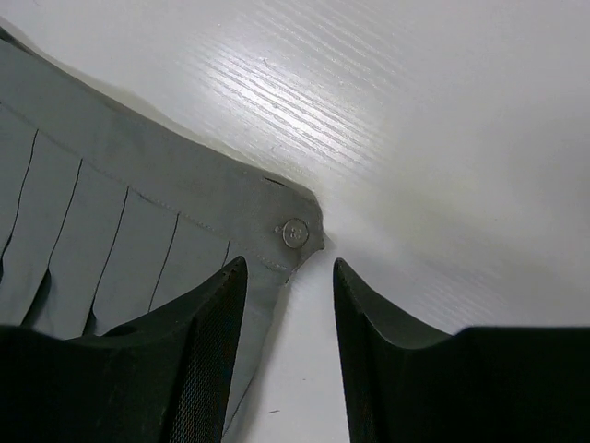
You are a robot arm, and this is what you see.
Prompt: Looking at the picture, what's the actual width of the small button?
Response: 0.013m.

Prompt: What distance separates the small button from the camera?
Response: 0.190m.

